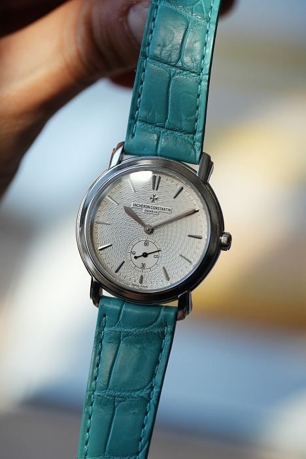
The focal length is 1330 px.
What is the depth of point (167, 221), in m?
0.311
